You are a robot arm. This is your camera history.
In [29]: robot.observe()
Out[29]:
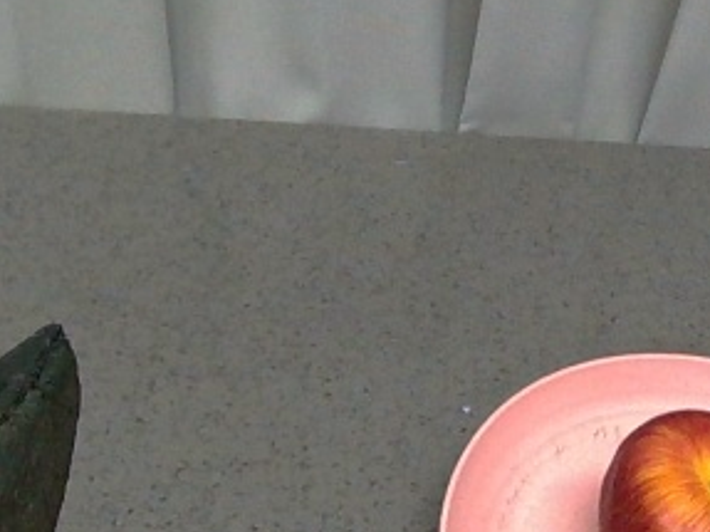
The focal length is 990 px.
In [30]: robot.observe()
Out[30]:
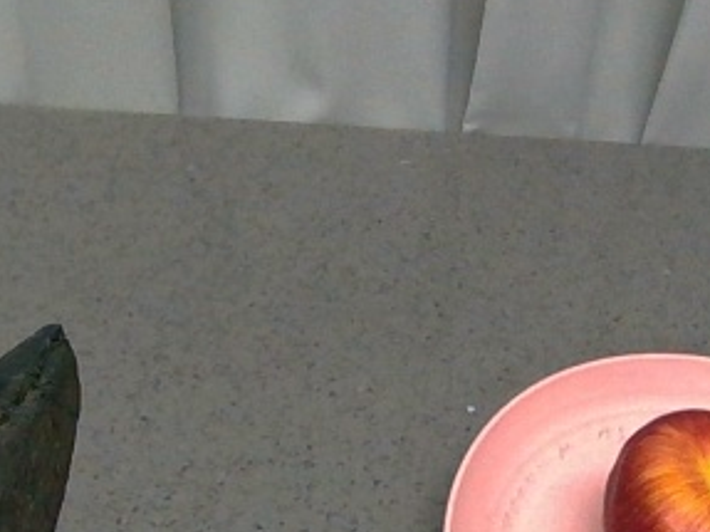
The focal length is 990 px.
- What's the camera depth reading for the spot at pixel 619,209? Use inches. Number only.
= 24.5
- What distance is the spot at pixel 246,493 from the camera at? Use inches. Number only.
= 17.3
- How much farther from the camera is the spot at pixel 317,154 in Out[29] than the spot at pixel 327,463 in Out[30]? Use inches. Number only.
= 8.1
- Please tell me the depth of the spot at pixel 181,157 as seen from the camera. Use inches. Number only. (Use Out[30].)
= 25.5
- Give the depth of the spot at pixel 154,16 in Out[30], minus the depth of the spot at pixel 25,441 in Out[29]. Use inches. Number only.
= 22.2
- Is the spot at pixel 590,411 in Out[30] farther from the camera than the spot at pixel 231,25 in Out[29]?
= no
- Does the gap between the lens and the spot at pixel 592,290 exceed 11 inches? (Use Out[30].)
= yes
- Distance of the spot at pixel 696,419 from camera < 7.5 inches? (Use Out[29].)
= no
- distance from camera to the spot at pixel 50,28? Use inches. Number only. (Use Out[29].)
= 26.0
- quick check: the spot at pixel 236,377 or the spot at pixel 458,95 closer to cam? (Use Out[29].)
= spot at pixel 236,377
